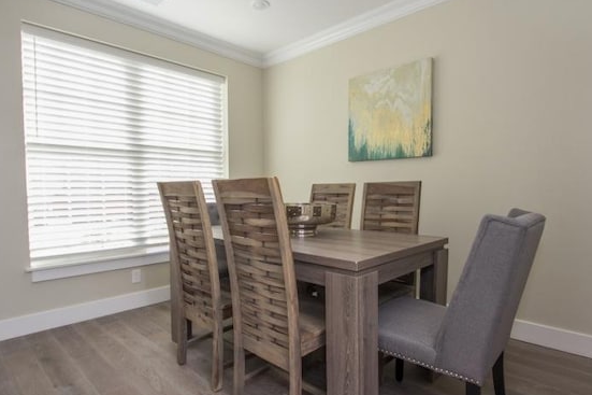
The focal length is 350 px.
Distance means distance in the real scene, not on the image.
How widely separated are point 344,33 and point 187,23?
1.49 meters

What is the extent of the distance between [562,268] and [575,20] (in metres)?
1.54

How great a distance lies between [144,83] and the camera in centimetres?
325

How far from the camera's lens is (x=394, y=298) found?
5.96ft

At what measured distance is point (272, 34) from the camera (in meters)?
3.61

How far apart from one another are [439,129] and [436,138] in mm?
69

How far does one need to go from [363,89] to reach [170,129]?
74.6 inches

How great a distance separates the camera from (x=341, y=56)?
348cm

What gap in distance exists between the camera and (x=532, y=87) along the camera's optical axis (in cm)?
239

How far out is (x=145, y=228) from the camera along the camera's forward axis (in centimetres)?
327

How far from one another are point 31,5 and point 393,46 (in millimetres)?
2832

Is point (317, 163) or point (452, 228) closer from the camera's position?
point (452, 228)

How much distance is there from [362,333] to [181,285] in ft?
3.99

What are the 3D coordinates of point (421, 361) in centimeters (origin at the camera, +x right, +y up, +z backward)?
(48, -62, -136)

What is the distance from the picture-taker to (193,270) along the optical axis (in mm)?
1987

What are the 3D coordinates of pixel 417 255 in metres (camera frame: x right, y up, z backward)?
(0.60, -0.29, -1.76)

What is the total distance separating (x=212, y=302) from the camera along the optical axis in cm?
186

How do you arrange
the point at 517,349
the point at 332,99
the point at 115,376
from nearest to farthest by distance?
1. the point at 115,376
2. the point at 517,349
3. the point at 332,99

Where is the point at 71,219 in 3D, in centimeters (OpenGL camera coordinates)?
(-182, -17, -281)

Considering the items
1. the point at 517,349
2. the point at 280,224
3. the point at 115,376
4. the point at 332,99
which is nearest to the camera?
the point at 280,224

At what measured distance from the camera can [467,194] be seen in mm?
2686

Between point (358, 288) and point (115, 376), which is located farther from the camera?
point (115, 376)

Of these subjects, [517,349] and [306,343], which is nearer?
[306,343]
